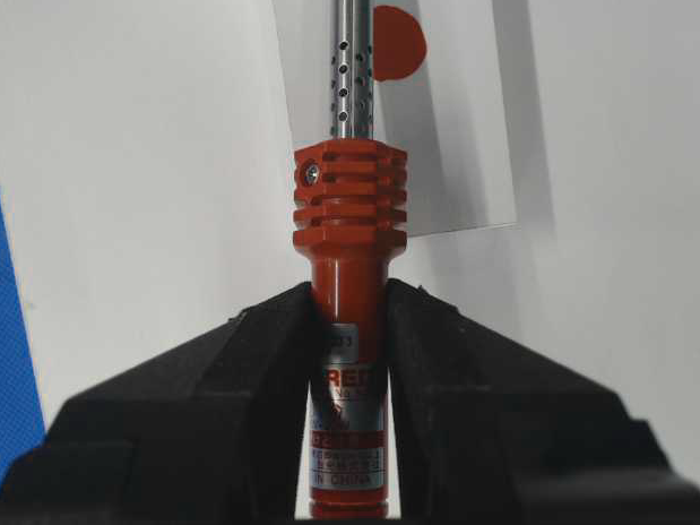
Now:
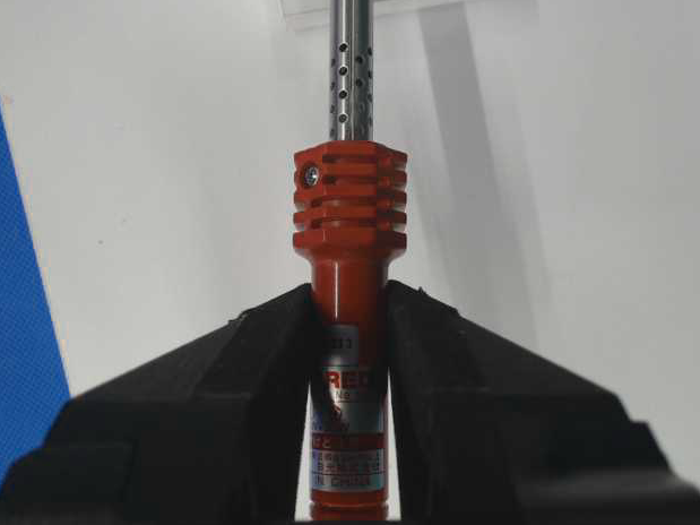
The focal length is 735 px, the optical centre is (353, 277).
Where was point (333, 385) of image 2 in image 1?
moved
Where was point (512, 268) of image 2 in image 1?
hidden
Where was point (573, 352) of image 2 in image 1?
out of view
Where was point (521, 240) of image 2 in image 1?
hidden
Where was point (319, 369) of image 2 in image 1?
moved
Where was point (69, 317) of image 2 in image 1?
hidden
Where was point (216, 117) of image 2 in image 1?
hidden
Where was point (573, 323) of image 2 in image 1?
out of view
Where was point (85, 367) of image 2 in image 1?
out of view
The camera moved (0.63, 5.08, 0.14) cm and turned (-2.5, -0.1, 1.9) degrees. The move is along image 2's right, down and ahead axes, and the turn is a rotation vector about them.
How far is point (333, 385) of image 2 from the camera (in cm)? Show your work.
Match in image 1: it moved, so can't triangulate
Depth by eye ≈ 14.7 cm
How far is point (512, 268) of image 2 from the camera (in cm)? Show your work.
Match in image 1: hidden, so can't triangulate
Depth by eye ≈ 21.2 cm
